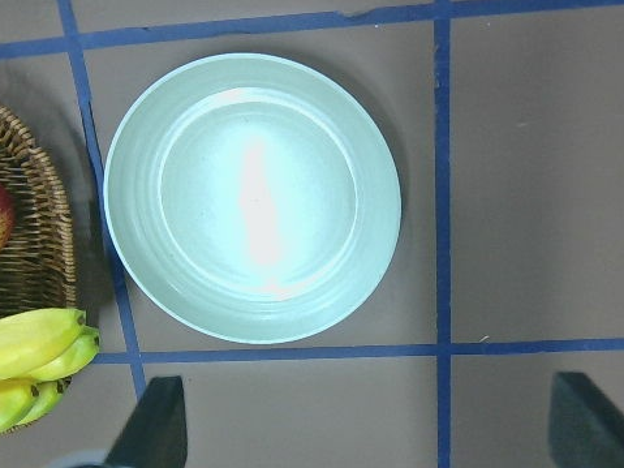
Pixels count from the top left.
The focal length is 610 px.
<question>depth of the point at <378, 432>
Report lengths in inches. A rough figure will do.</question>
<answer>Approx. 19in.</answer>
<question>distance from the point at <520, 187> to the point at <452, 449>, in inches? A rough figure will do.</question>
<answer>Approx. 8in.</answer>
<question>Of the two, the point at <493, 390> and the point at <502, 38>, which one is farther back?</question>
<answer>The point at <493, 390>.</answer>
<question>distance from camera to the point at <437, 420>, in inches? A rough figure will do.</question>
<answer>Approx. 18in.</answer>
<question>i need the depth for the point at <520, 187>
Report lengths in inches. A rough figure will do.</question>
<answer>Approx. 16in.</answer>
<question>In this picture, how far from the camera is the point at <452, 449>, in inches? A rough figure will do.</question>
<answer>Approx. 19in.</answer>
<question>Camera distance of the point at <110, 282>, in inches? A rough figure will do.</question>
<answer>Approx. 18in.</answer>
